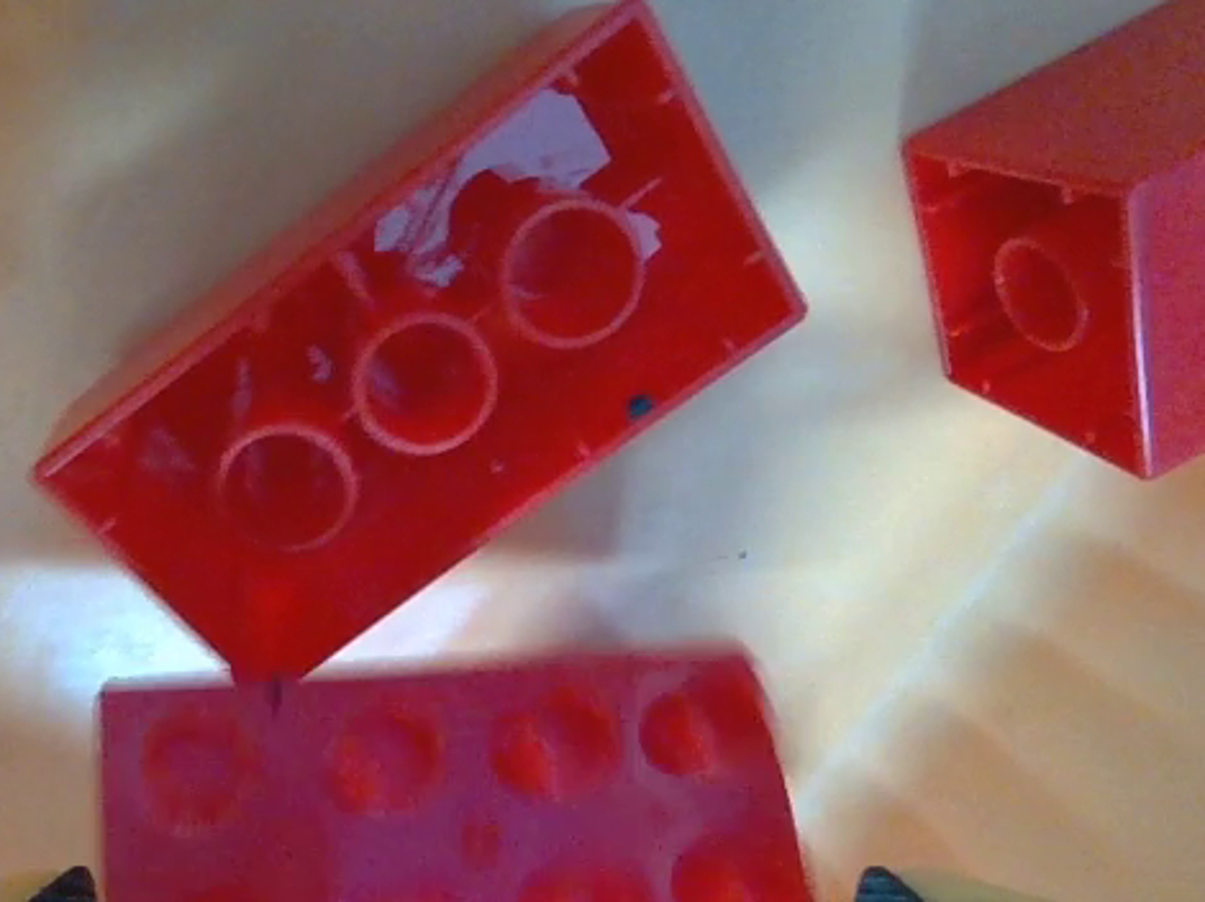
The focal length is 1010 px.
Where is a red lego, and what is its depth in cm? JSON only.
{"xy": [1098, 203], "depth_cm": 8.8}
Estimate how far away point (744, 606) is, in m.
0.135
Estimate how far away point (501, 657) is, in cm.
13.2
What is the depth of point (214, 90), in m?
0.095
